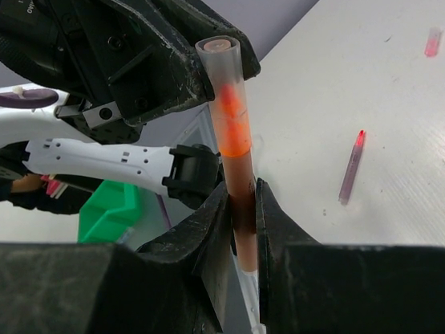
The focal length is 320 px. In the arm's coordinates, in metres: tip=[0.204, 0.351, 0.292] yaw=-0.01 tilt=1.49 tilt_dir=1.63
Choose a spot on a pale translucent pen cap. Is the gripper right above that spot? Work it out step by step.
Pale translucent pen cap: pixel (227, 94)
Spot straight below the gripper: (432, 280)
Offset right in the image ≈ 0.041 m, ignoring height (the point only appears left of the landing spot because of the viewpoint)
Offset up in the image ≈ -0.001 m
Image right, in the arm's axes = (cos(yaw), sin(yaw)) = (cos(-0.01), sin(-0.01)) = (1.000, -0.010)
Image up, in the arm's axes = (-sin(yaw), cos(yaw)) = (0.010, 1.000)
Move = offset right × image right + offset up × image up = 0.041 × (1.000, -0.010) + (-0.001) × (0.010, 1.000) = (0.041, -0.001) m
Target = tip + move = (0.204, 0.351) + (0.041, -0.001) = (0.245, 0.350) m
Length of the move = √(0.041² + (-0.001)²) = 0.041 m
Lined up (within 0.02 m)? 0.041 ≥ 0.02, so no
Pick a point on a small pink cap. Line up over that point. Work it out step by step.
Small pink cap: pixel (433, 41)
Spot straight below the gripper: (432, 280)
Offset right in the image ≈ 0.089 m
Offset up in the image ≈ 0.294 m
Image right, in the arm's axes = (cos(yaw), sin(yaw)) = (cos(-0.01), sin(-0.01)) = (1.000, -0.010)
Image up, in the arm's axes = (-sin(yaw), cos(yaw)) = (0.010, 1.000)
Move = offset right × image right + offset up × image up = 0.089 × (1.000, -0.010) + 0.294 × (0.010, 1.000) = (0.092, 0.293) m
Target = tip + move = (0.204, 0.351) + (0.092, 0.293) = (0.296, 0.644) m
Length of the move = √(0.092² + 0.293²) = 0.307 m
Lined up before the move (within 0.02 m)? 0.307 ≥ 0.02, so no
